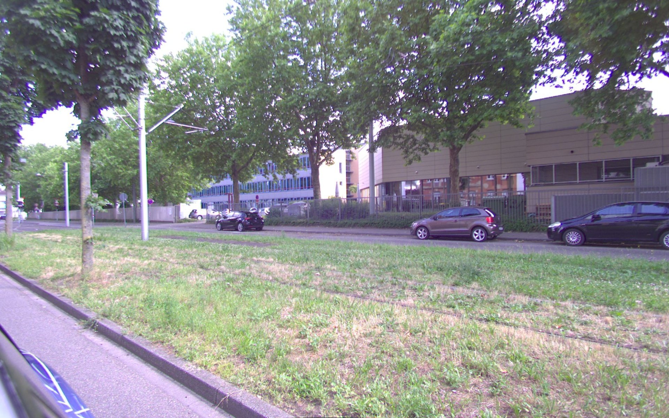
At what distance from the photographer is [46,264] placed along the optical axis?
9648 millimetres

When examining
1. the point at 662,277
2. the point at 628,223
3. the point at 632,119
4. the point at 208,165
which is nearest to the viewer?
the point at 662,277

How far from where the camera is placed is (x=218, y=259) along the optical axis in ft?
32.2

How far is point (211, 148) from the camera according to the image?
35.8 m

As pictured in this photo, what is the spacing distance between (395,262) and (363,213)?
16.0 metres

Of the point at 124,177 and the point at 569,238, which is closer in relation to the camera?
the point at 569,238

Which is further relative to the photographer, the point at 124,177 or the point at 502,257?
the point at 124,177

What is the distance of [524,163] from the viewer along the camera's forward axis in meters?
23.6

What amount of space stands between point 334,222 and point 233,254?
14179 mm

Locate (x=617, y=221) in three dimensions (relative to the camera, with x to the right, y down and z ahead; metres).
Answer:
(9.24, 0.43, 11.14)

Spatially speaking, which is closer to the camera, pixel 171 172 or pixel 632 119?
pixel 632 119

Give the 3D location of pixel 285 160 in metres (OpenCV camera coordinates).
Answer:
(-3.83, -4.01, 30.53)

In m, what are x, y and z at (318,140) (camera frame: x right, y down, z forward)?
(-0.84, -5.01, 26.56)

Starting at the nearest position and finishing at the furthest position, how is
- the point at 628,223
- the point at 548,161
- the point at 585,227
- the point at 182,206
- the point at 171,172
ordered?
1. the point at 628,223
2. the point at 585,227
3. the point at 548,161
4. the point at 171,172
5. the point at 182,206

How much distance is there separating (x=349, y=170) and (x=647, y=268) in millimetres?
58272

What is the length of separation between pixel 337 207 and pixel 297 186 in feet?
110

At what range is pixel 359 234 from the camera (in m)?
20.0

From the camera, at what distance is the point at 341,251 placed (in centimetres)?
1120

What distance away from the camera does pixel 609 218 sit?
11206 millimetres

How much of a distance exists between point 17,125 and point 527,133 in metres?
23.6

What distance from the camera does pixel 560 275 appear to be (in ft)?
18.9

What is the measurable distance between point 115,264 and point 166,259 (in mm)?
1325

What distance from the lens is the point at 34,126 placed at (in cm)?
1451
